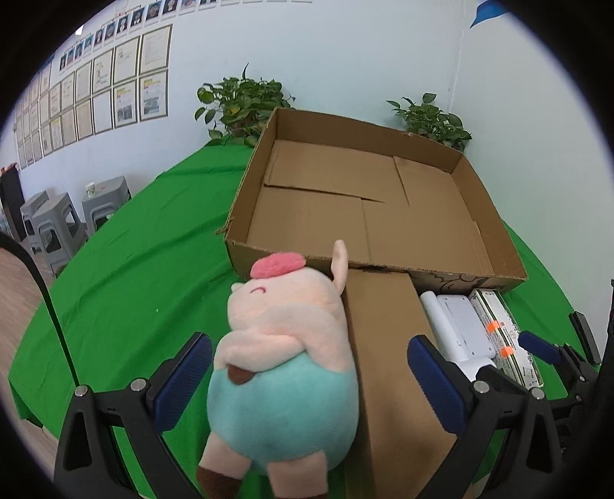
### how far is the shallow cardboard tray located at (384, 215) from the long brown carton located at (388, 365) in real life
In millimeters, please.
270mm

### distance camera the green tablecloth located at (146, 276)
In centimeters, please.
The camera is 26.8cm from the green tablecloth located at (146, 276).

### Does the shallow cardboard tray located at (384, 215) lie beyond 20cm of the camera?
Yep

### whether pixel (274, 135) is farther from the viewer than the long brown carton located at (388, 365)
Yep

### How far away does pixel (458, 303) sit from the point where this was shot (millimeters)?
269mm from the camera.

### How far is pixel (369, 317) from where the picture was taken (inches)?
It's about 7.7in away.

